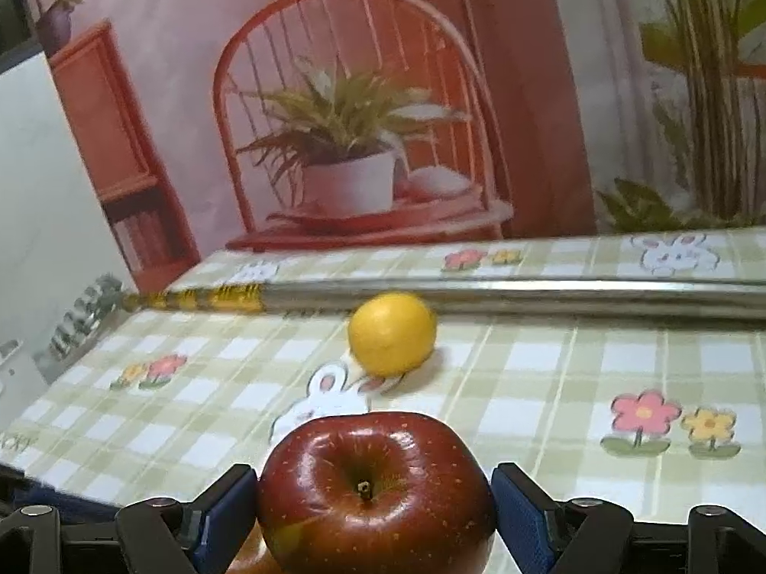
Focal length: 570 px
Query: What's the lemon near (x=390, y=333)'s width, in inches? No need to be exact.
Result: 2 inches
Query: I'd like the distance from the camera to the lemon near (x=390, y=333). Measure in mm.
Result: 377 millimetres
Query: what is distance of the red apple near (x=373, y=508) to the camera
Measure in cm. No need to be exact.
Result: 12 centimetres
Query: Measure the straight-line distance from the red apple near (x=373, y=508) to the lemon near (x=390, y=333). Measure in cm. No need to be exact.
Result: 26 centimetres
